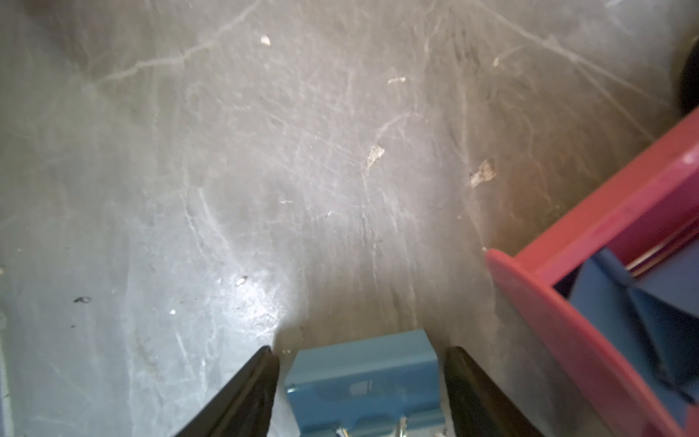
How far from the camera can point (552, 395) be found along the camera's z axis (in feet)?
0.323

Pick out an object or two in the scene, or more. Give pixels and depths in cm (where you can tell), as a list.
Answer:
- open bottom drawer (567, 341)
- blue binder clip (363, 381): 8.2 cm

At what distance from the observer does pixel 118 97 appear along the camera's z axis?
0.329ft

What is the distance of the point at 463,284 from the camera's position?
0.323 ft

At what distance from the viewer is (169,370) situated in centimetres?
10.1

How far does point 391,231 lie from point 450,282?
0.098ft

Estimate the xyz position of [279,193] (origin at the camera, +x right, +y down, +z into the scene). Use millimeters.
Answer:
(-31, -10, 99)

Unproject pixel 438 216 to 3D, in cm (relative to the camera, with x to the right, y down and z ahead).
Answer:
(3.3, -0.1, 9.9)

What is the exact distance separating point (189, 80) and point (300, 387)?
4.60 inches

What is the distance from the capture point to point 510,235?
98mm

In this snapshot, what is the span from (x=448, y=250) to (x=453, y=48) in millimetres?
75

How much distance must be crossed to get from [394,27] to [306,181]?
0.220 ft

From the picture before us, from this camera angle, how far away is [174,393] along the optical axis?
10.1 cm

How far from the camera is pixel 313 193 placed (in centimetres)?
9.9

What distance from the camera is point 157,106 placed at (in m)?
0.100
